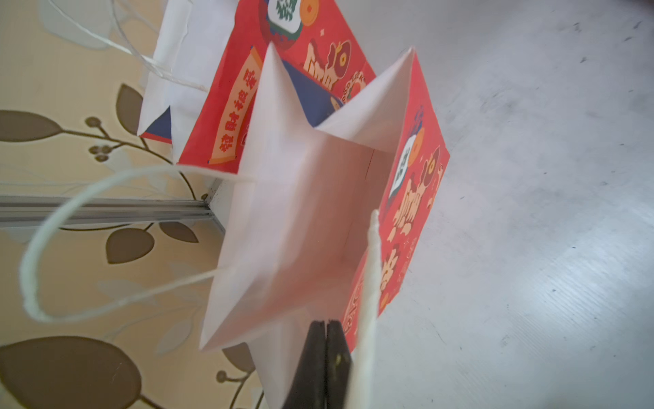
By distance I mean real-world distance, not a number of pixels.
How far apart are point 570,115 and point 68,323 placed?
68.0 centimetres

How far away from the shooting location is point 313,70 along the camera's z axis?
0.268 m

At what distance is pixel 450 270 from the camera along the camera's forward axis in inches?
13.40

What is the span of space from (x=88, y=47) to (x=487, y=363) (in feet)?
2.198

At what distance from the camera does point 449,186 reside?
1.121 ft

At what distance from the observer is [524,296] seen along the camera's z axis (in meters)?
0.301

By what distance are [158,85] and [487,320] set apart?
47.5cm

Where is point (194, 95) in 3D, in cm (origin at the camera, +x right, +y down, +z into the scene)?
(-12.5, -9.7, 21.8)

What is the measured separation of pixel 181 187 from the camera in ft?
1.736

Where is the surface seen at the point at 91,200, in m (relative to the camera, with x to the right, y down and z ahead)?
(-0.420, -0.005, 0.407)

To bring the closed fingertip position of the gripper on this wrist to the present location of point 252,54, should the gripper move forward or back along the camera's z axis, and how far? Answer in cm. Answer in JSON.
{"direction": "forward", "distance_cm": 10.7}

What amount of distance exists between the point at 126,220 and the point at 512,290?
0.669 meters

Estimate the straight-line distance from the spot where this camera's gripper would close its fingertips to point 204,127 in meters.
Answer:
0.185

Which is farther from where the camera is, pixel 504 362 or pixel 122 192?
pixel 122 192

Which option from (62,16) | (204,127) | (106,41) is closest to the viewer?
(204,127)

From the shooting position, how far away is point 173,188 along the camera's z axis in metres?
0.517

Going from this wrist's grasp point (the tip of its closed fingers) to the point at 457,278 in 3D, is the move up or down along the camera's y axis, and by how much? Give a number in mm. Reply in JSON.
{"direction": "down", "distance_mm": 53}

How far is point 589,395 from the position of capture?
0.273 metres

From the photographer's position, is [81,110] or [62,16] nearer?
[62,16]

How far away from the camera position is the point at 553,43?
0.949ft

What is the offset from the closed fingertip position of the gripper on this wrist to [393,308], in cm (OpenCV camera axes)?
(11.1, 11.1, 28.1)

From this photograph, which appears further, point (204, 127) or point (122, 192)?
point (122, 192)

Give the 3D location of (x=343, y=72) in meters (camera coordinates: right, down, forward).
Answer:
(0.024, -0.168, 0.311)

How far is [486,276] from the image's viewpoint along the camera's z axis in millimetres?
320

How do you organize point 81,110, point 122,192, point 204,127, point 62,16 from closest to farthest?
point 204,127 < point 62,16 < point 81,110 < point 122,192

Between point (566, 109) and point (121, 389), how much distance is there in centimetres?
63.5

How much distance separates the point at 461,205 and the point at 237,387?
42.7 cm
